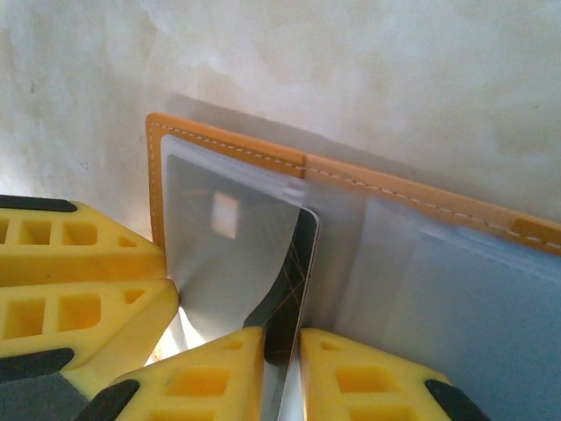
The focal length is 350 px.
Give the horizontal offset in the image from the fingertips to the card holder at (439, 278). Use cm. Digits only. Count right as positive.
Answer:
3.2
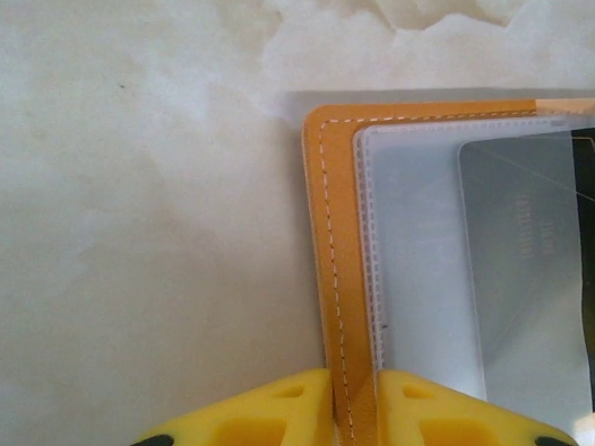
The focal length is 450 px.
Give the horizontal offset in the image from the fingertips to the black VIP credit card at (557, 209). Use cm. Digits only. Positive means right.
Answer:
4.8
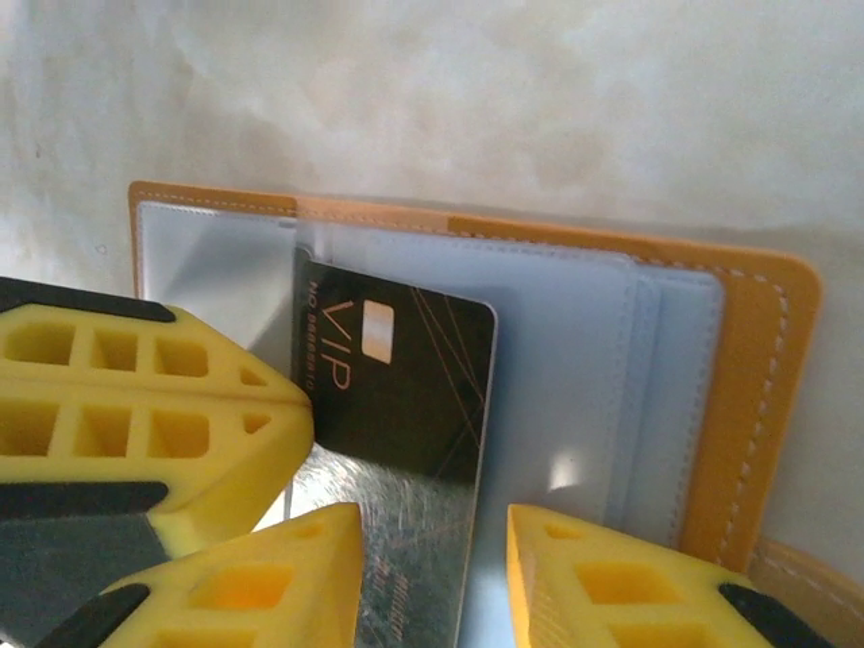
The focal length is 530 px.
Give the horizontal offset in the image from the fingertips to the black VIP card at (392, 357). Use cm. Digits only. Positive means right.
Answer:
-0.8
